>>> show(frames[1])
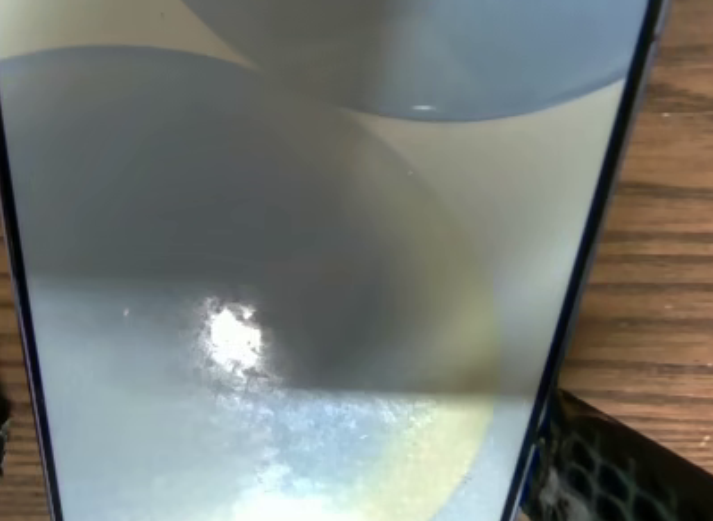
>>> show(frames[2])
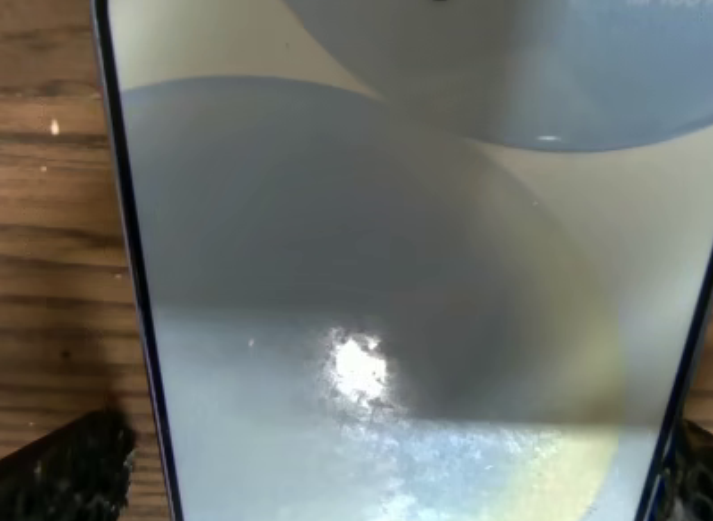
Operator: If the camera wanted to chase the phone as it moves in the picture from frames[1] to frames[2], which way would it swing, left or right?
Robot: right
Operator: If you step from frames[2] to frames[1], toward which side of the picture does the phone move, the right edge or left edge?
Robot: left edge
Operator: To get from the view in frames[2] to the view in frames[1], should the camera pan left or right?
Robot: right
